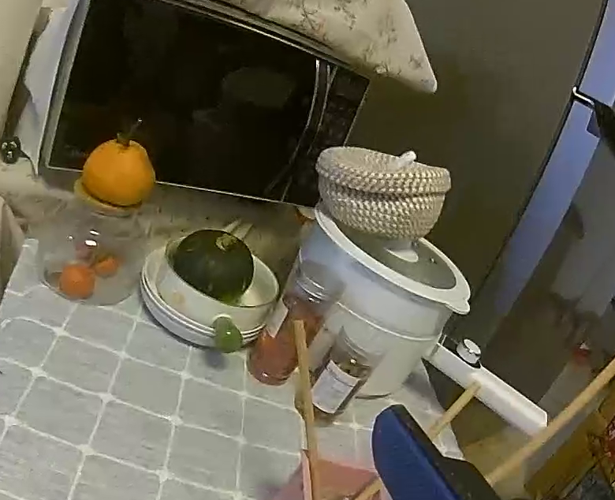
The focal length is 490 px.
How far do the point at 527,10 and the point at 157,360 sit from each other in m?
0.811

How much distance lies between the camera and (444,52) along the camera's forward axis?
85.9 centimetres

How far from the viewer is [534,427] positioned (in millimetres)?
584

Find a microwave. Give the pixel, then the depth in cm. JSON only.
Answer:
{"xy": [203, 101], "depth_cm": 61.1}

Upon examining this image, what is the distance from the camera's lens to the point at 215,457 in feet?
1.434

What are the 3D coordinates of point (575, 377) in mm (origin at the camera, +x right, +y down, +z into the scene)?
(1395, 589, 2132)

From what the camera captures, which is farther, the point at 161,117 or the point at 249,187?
the point at 249,187

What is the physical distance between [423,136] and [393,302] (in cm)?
45.5

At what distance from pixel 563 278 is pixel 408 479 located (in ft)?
2.881

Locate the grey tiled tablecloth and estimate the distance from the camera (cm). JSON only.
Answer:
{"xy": [115, 473], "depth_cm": 36.3}

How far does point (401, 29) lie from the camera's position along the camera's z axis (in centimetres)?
69.5

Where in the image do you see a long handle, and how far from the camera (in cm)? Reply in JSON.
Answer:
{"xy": [503, 397], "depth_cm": 60.3}

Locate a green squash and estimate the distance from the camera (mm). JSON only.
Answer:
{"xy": [216, 275], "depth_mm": 567}

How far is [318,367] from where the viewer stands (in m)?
0.548

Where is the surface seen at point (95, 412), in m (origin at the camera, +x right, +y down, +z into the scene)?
(-0.195, 0.155, 0.410)

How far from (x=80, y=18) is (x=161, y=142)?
0.651 feet

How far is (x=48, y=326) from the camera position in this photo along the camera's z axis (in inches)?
18.61

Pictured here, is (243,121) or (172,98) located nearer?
(172,98)

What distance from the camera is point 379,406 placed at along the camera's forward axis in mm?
633

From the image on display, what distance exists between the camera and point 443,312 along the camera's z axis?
0.582 metres

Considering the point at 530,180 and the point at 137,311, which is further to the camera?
the point at 530,180

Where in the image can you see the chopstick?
[562, 417]

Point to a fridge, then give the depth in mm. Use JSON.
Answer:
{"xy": [534, 79], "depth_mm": 718}
